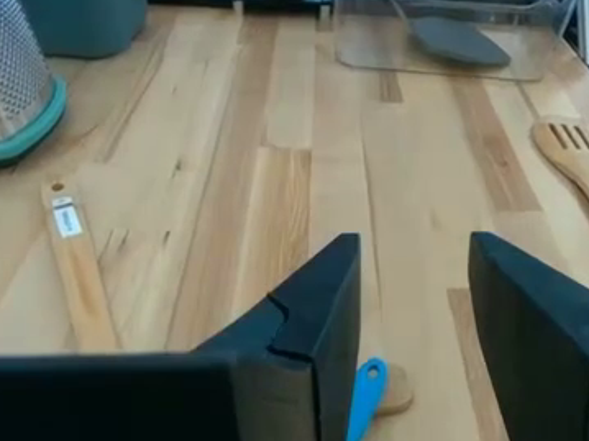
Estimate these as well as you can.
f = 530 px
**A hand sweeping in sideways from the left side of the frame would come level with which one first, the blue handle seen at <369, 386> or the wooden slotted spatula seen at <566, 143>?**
the blue handle

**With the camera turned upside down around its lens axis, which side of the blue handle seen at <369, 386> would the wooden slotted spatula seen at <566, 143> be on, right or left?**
left

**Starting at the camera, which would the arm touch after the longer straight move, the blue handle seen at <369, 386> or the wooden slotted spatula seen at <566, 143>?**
the wooden slotted spatula

